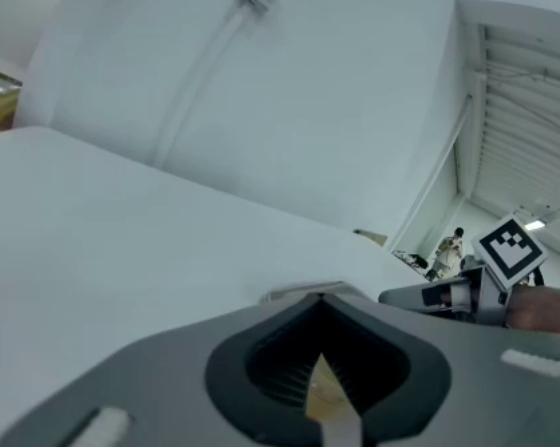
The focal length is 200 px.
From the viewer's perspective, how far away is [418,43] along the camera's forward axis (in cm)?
61.6

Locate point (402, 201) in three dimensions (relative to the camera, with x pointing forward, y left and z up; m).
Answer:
(1.459, -1.001, 0.163)

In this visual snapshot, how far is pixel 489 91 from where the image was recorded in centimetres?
119.4

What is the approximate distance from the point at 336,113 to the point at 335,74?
141 millimetres

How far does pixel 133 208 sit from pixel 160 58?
335 millimetres

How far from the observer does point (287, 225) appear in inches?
21.90

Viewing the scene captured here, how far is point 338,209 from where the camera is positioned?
983 millimetres

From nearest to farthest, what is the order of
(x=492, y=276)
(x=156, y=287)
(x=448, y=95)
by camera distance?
(x=492, y=276), (x=156, y=287), (x=448, y=95)

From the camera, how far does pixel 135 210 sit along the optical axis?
28.8 cm

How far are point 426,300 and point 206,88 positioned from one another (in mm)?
590

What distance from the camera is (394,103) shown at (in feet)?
2.545

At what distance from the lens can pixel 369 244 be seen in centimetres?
81.5

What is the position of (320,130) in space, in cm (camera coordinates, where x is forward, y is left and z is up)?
(66.0, -13.9, 33.2)

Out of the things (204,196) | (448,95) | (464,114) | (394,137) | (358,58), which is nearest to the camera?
(204,196)

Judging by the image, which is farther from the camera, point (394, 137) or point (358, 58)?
point (394, 137)

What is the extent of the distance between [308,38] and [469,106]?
87.82 inches

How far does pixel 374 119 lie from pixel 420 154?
2.572 feet

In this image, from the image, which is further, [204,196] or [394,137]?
[394,137]

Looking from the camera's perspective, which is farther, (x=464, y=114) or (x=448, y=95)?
(x=464, y=114)

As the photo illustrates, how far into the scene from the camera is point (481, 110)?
1379mm

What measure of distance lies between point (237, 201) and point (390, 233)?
1.575 m

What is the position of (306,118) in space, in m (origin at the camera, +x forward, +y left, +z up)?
(0.604, -0.078, 0.345)

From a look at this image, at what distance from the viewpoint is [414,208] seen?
1673 mm
